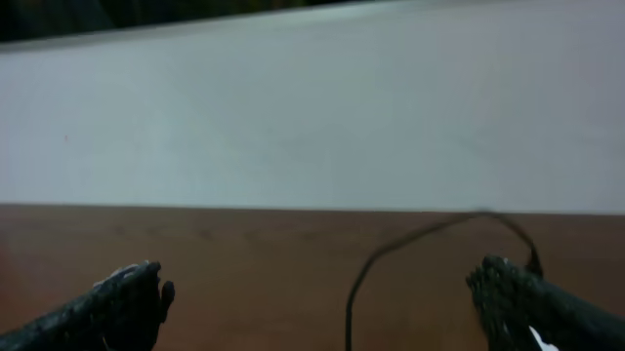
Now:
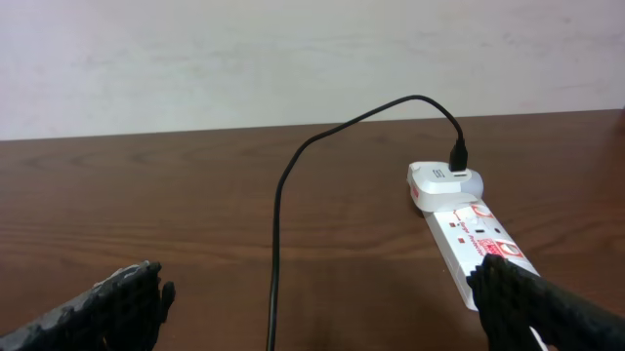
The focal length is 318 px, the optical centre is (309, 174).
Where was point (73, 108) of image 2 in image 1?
[156, 183]
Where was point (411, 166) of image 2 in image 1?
hidden
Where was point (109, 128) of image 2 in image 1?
[183, 201]
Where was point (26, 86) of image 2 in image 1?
[124, 163]
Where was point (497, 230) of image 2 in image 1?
out of view
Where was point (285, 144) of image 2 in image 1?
[343, 230]
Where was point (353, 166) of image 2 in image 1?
[413, 262]
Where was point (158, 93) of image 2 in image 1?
[230, 174]
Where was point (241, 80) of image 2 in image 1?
[305, 166]
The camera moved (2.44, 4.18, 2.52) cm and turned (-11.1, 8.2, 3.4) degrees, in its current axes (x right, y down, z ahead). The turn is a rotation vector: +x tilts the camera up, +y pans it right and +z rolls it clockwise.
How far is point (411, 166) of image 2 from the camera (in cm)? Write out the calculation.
In image 1: hidden, so can't triangulate
Depth by eye: about 36.7 cm
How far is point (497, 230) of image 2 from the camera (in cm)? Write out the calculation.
In image 1: out of view, so can't triangulate
Depth by eye: about 30.7 cm
